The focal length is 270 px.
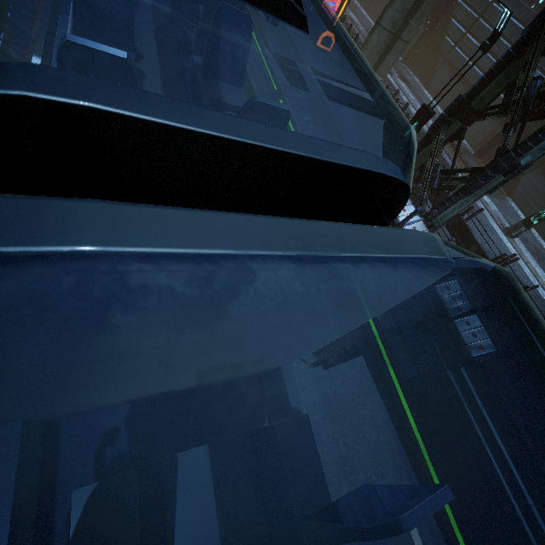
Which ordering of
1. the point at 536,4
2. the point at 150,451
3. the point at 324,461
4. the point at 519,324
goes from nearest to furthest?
the point at 150,451
the point at 324,461
the point at 519,324
the point at 536,4

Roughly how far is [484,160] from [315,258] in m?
26.0

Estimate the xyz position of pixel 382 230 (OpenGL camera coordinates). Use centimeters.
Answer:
(42, 16, -103)

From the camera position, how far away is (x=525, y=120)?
330 inches

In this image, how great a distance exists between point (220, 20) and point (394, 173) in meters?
2.89

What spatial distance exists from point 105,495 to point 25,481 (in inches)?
59.8

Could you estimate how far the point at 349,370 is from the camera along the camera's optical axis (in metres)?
7.67

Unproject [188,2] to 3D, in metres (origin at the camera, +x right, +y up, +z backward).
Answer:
(-1.22, 3.91, -3.95)

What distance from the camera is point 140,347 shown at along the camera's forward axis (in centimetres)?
122

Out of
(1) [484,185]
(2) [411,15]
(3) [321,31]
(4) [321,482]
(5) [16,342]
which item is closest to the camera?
(5) [16,342]

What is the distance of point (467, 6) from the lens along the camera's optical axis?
20859mm

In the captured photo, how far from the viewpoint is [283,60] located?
15.4 meters

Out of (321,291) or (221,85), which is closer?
(321,291)

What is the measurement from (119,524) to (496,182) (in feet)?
38.5

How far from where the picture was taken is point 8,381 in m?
1.19

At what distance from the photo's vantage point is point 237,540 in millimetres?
1699

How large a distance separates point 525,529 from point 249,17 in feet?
27.9

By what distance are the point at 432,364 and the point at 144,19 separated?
10.6m

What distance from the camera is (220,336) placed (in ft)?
4.60

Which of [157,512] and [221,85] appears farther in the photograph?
[221,85]

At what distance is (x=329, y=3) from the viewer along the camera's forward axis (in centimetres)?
1867

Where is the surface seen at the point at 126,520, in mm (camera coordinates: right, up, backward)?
(-763, -1297, -1424)
